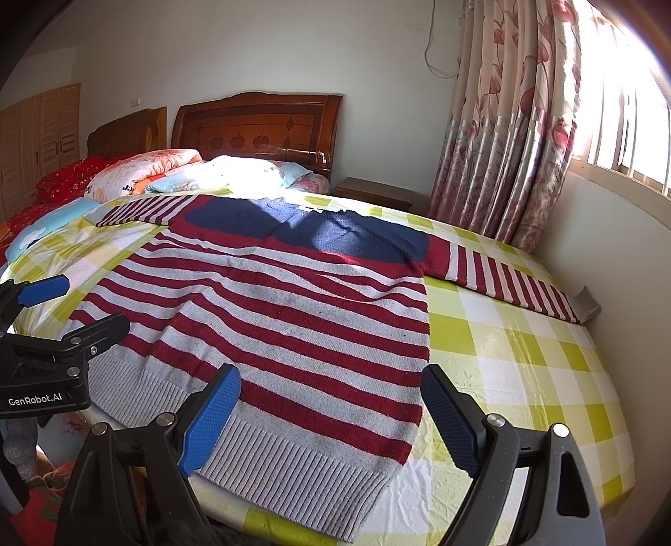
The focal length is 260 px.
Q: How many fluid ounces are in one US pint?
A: There are 16 US fluid ounces in one US pint.
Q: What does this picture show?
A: A long-sleeved sweater is spread out on a bed in a bright bedroom, with black gripper jaws in the foreground.
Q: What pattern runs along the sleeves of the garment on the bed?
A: Red and light grey stripes
Q: Which of pixel (385, 427) and the yellow-green checked cover @ (524, 357) is at the front, depth-wise?
A: Pixel (385, 427)
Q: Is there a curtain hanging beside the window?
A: Yes, there is.
